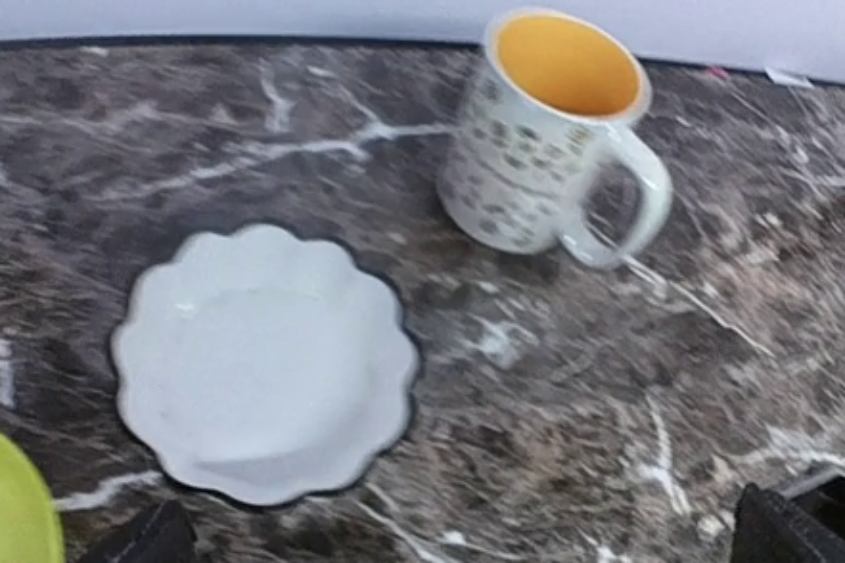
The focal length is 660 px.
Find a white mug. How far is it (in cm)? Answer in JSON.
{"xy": [514, 144], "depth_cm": 32.3}
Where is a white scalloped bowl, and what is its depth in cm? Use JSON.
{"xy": [267, 360], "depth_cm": 30.7}
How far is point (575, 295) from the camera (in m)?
0.386
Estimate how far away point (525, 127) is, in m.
0.312
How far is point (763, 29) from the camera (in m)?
0.589
